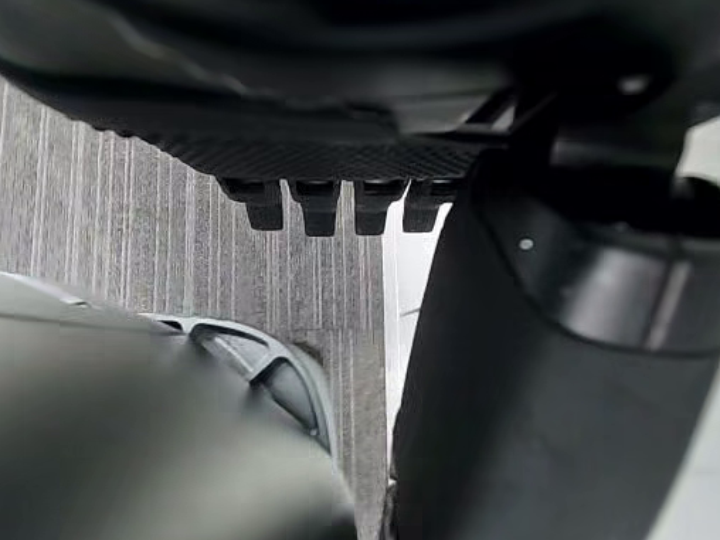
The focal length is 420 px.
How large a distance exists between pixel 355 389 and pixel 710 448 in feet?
1.514

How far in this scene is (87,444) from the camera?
8.3 cm

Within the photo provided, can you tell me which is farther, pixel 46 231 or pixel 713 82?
pixel 46 231

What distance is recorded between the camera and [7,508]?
67 mm

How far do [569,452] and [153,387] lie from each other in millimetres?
73

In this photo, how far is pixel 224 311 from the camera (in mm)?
558

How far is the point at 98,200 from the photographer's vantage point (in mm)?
559

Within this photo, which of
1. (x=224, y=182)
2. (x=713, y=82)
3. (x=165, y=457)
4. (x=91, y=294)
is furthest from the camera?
(x=91, y=294)

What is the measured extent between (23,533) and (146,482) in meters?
0.024

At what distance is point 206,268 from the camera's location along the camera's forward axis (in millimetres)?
563

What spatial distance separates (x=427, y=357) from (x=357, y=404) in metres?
0.530

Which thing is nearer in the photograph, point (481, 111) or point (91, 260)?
point (481, 111)

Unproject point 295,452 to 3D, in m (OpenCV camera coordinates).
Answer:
(-0.014, 0.040, 0.092)

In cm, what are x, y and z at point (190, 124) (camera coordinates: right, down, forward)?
(-2.4, -2.1, 6.1)

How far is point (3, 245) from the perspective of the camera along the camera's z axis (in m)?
0.534

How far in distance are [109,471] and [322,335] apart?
493 millimetres

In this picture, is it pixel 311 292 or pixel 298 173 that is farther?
pixel 311 292

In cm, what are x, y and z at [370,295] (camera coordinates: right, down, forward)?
(1.5, 3.7, 59.4)

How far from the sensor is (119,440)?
0.217ft

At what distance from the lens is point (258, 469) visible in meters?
0.077

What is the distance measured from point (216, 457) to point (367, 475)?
55.1 cm

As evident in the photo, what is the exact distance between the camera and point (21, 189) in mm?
549

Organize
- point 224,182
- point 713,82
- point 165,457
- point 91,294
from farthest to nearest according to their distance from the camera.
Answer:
1. point 91,294
2. point 224,182
3. point 165,457
4. point 713,82
